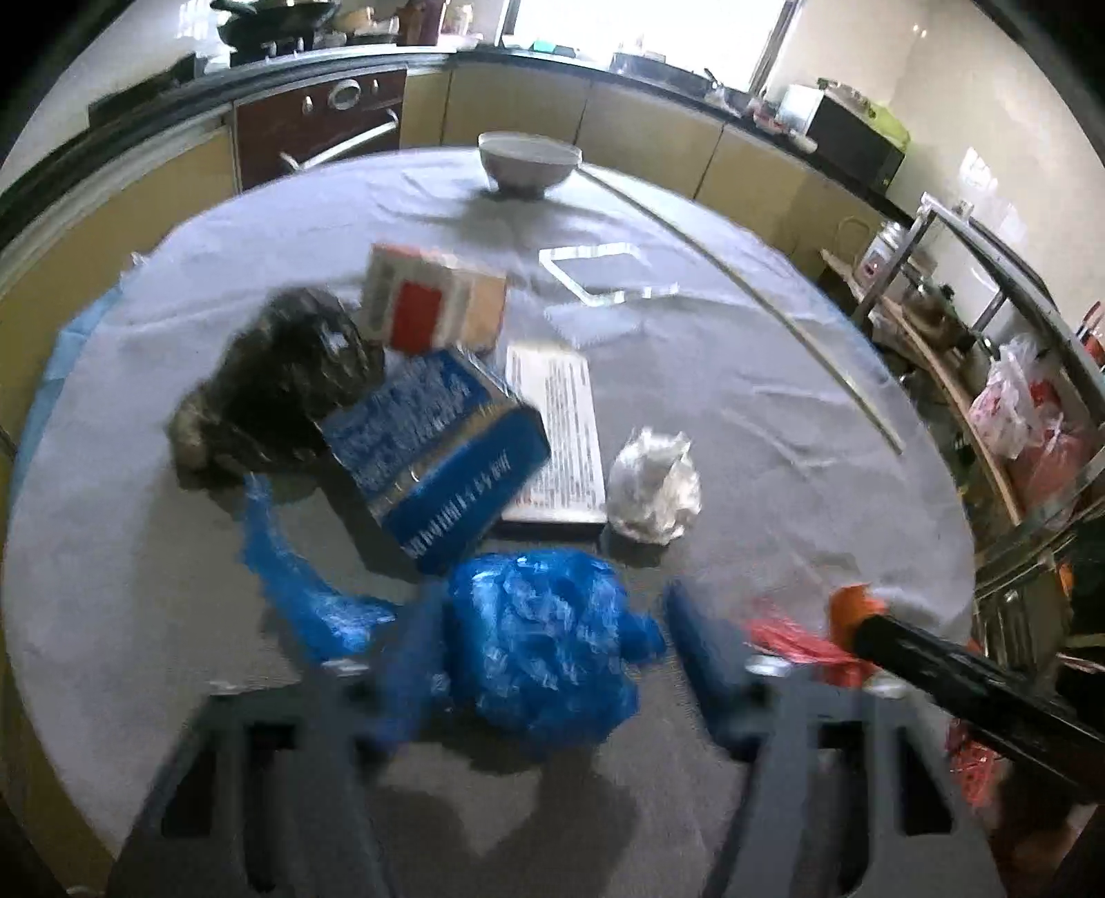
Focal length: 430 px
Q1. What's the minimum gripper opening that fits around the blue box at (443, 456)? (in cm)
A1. 6.5 cm

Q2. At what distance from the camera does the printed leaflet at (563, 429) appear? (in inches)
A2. 7.7 in

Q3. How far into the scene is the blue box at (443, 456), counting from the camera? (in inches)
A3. 5.6 in

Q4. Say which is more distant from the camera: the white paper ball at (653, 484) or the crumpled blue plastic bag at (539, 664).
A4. the white paper ball

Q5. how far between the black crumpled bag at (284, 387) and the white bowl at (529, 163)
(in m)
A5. 0.349 m

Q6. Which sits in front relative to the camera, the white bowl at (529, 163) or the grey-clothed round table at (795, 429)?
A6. the grey-clothed round table

